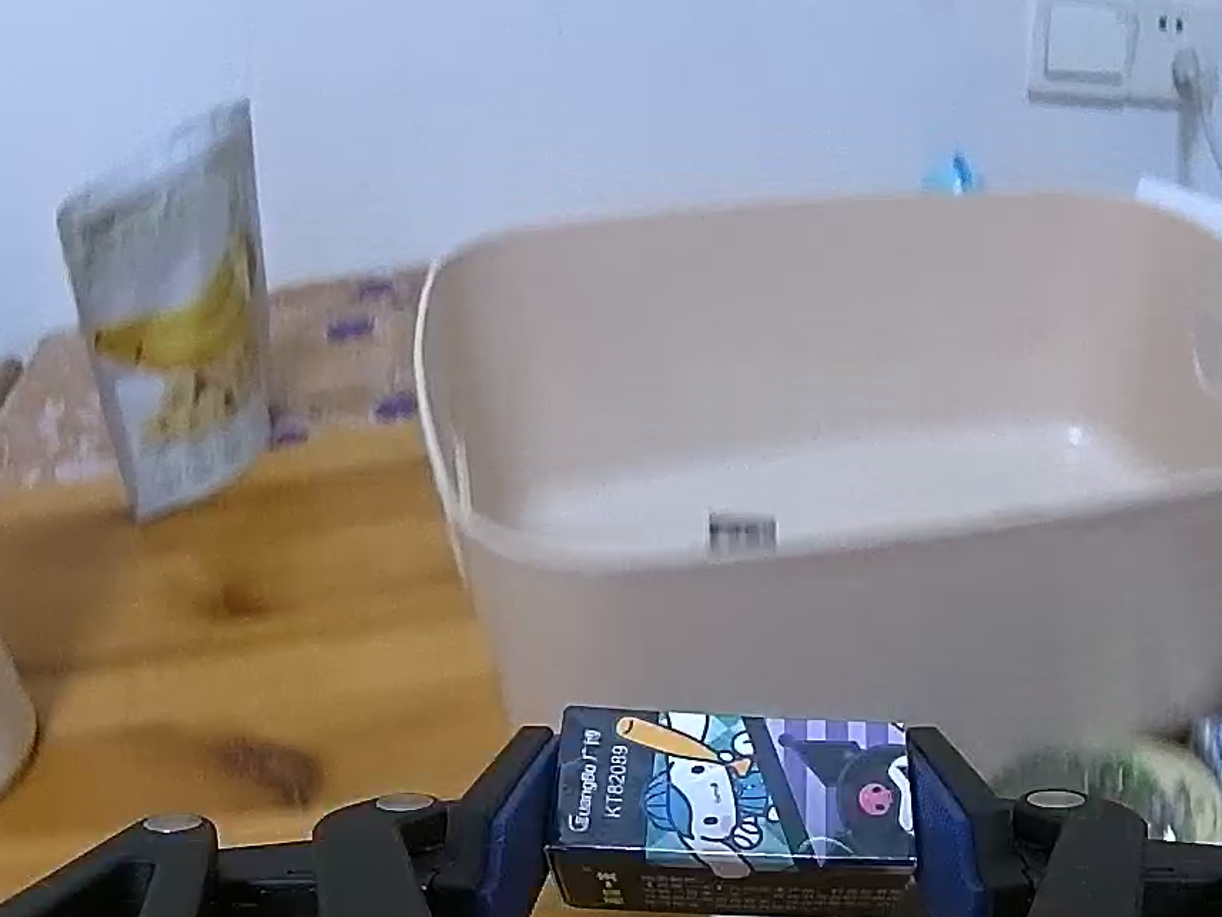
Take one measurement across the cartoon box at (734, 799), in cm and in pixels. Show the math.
True span: about 2.6 cm
Edges: (730, 912), (738, 714)
Span in pixels = sqrt((738 - 730)^2 + (912 - 714)^2) = 198 px
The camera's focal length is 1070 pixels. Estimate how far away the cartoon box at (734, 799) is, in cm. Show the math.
Depth = focal length * true span / span in pixels = 1070 * 2.6 / 198 = 14.1 cm
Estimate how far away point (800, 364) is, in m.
0.428
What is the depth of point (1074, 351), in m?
0.453
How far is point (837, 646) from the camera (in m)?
0.239
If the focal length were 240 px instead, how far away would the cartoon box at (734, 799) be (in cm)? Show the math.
Depth = focal length * true span / span in pixels = 240 * 2.6 / 198 = 3.2 cm
